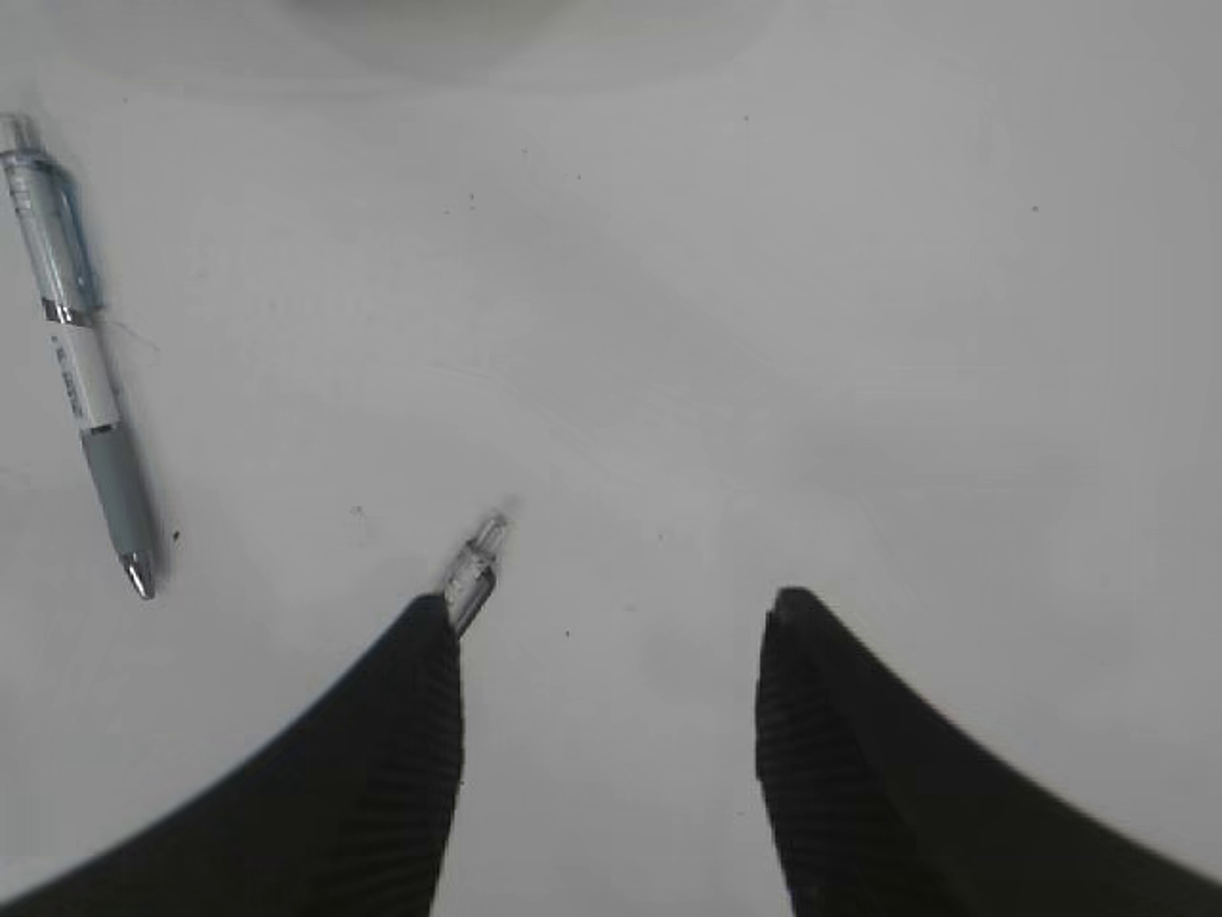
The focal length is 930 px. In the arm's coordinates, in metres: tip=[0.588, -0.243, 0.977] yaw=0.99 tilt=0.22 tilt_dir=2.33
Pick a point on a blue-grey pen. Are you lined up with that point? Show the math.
Blue-grey pen: pixel (41, 190)
Spot straight below the gripper: (565, 376)
Offset right in the image ≈ -0.153 m
Offset up in the image ≈ 0.056 m
Image right, in the arm's axes = (cos(yaw), sin(yaw)) = (cos(0.99), sin(0.99)) = (0.549, 0.836)
Image up, in the arm's axes = (-sin(yaw), cos(yaw)) = (-0.836, 0.549)
Move = offset right × image right + offset up × image up = -0.153 × (0.549, 0.836) + 0.056 × (-0.836, 0.549) = (-0.131, -0.097) m
Target = tip + move = (0.588, -0.243) + (-0.131, -0.097) = (0.457, -0.340) m
Length of the move = √((-0.131)² + (-0.097)²) = 0.163 m
Lined up (within 0.02 m)? 0.163 ≥ 0.02, so no
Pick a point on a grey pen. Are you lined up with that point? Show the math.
Grey pen: pixel (468, 581)
Spot straight below the gripper: (565, 376)
Offset right in the image ≈ -0.032 m
Offset up in the image ≈ -0.065 m
Image right, in the arm's axes = (cos(yaw), sin(yaw)) = (cos(0.99), sin(0.99)) = (0.549, 0.836)
Image up, in the arm's axes = (-sin(yaw), cos(yaw)) = (-0.836, 0.549)
Move = offset right × image right + offset up × image up = -0.032 × (0.549, 0.836) + (-0.065) × (-0.836, 0.549) = (0.037, -0.062) m
Target = tip + move = (0.588, -0.243) + (0.037, -0.062) = (0.625, -0.305) m
Length of the move = √(0.037² + (-0.062)²) = 0.072 m
Lined up (within 0.02 m)? 0.072 ≥ 0.02, so no
